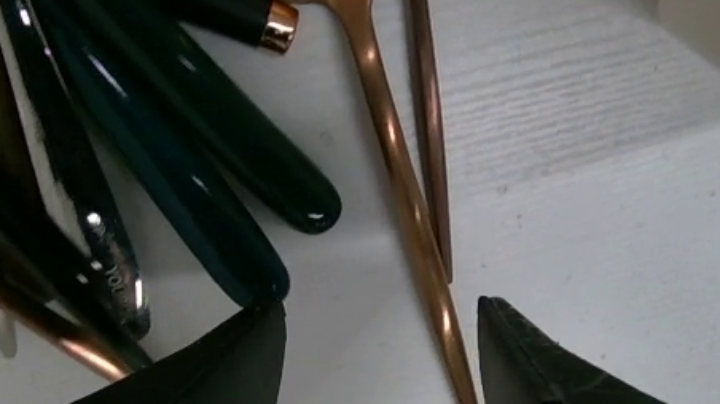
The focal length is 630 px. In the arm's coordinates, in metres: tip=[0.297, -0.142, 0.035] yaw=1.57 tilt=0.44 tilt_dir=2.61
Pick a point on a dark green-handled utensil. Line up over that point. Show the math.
Dark green-handled utensil: at (171, 167)
Spot straight below the gripper: (359, 260)
Gap right in the picture: about -0.041 m
Gap up in the picture: about 0.038 m
Picture right, in the arm's axes = (cos(yaw), sin(yaw)) = (cos(1.57), sin(1.57)) = (0.001, 1.000)
Picture up, in the arm's axes = (-sin(yaw), cos(yaw)) = (-1.000, 0.001)
Move = gap right * picture right + gap up * picture up = -0.041 * (0.001, 1.000) + 0.038 * (-1.000, 0.001) = (-0.038, -0.041) m
New position = tip + move = (0.297, -0.142) + (-0.038, -0.041) = (0.259, -0.183) m
Length of the move = sqrt((-0.038)^2 + (-0.041)^2) = 0.056 m
Lined up already (within 0.02 m)? 0.056 >= 0.02, so no
